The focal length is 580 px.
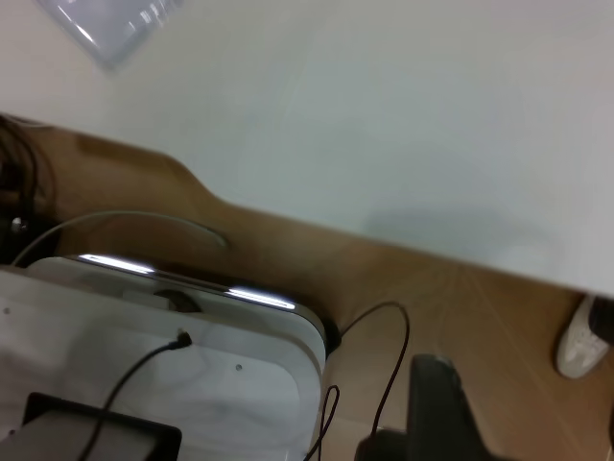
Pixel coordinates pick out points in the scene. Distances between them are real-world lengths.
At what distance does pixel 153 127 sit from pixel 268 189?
9.0cm

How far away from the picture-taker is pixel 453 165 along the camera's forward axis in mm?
389

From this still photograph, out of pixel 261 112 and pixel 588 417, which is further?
pixel 588 417

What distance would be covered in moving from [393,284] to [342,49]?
30.92 inches

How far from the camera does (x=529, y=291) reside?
1.12 metres

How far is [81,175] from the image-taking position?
1.12 m

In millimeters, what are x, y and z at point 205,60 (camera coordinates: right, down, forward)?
(-65, -119, 397)

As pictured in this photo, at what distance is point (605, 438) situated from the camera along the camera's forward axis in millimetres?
1141

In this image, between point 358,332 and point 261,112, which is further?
point 358,332

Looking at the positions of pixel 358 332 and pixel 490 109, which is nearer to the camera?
pixel 490 109

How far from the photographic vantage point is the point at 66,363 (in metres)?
0.62

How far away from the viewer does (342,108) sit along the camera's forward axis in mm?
392

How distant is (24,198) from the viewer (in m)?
1.11

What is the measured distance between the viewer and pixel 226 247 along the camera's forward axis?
3.679ft

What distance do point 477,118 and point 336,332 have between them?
0.79m

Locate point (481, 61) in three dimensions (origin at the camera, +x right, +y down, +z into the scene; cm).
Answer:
(11.7, -11.3, 38.4)

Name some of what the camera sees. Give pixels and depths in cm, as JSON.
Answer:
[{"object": "bag", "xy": [116, 24], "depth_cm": 40.0}, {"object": "shoe", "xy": [582, 338], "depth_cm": 107.7}]

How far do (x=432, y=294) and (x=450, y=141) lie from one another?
0.78m
